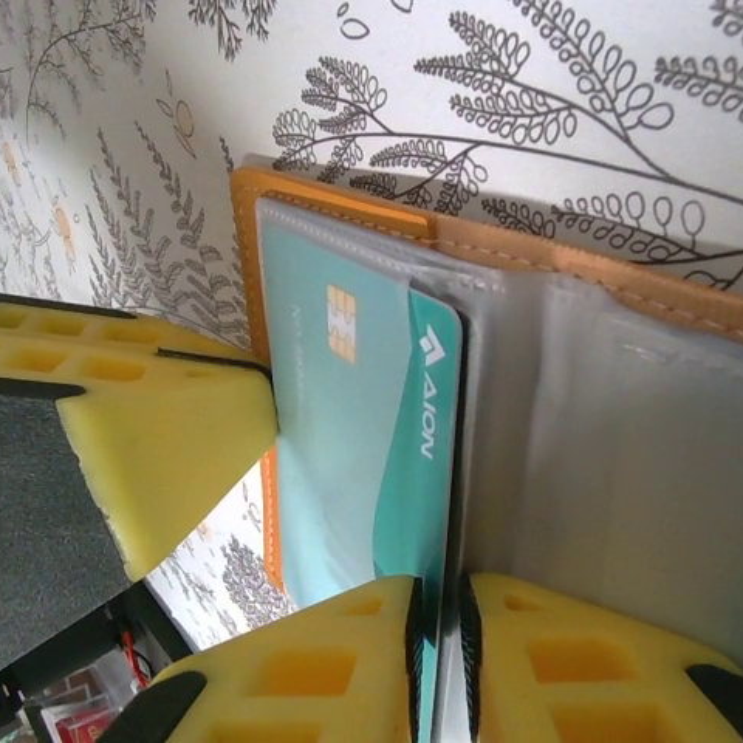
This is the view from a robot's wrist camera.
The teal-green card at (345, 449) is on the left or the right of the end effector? Left
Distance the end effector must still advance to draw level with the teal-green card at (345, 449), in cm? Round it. Around 2 centimeters
